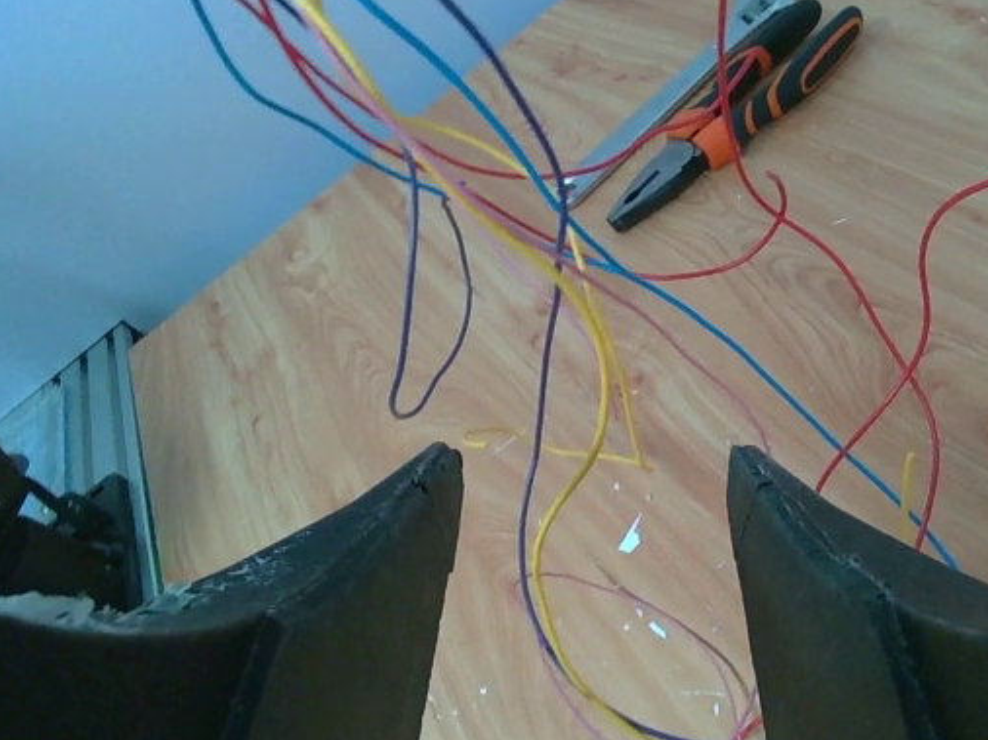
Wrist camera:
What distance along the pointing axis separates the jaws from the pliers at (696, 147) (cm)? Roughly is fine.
That'd be 30 centimeters.
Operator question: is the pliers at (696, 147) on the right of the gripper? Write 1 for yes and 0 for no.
1
